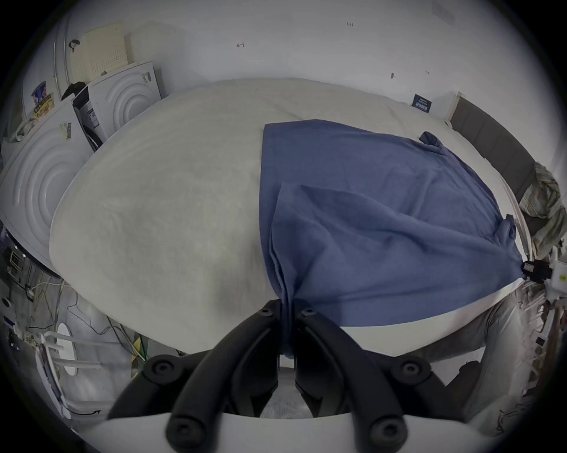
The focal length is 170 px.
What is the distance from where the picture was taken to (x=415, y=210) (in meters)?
0.180

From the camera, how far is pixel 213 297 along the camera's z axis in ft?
0.435

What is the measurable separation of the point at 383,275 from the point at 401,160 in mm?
235

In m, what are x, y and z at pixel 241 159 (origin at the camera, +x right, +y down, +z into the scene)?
(-0.062, -0.099, 0.229)

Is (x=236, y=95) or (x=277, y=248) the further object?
(x=236, y=95)

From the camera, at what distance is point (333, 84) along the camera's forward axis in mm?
703

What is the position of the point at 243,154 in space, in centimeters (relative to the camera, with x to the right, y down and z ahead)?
(-6.1, -11.0, 23.6)

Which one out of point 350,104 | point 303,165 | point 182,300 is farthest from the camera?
point 350,104

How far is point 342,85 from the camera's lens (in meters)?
0.726

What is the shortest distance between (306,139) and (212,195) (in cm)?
18.1

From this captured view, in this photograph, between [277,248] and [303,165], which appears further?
[303,165]

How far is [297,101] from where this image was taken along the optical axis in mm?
390

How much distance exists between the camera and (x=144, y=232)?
161mm

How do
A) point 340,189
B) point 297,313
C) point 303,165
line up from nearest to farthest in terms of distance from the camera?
point 297,313, point 340,189, point 303,165

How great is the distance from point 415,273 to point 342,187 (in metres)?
0.132

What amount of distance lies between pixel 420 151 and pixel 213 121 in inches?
18.78

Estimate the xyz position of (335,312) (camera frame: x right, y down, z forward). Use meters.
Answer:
(0.043, 0.072, 0.127)

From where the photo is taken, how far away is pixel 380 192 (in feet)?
0.652

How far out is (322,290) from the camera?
4.98 inches

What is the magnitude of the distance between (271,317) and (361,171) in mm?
222

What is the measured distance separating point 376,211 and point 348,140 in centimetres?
17.2

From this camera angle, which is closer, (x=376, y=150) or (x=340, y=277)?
(x=340, y=277)

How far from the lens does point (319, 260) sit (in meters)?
0.136
